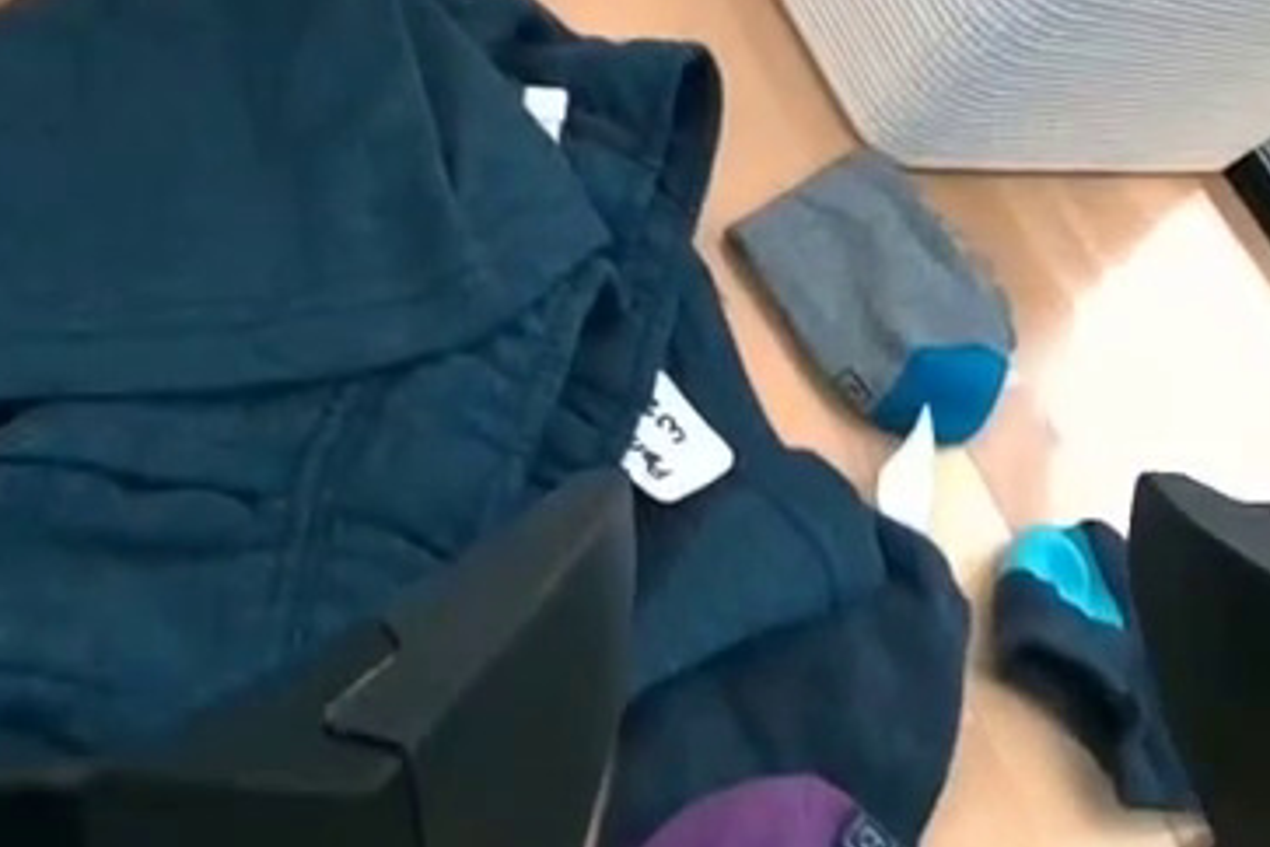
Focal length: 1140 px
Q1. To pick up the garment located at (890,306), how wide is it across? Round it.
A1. approx. 10 centimetres

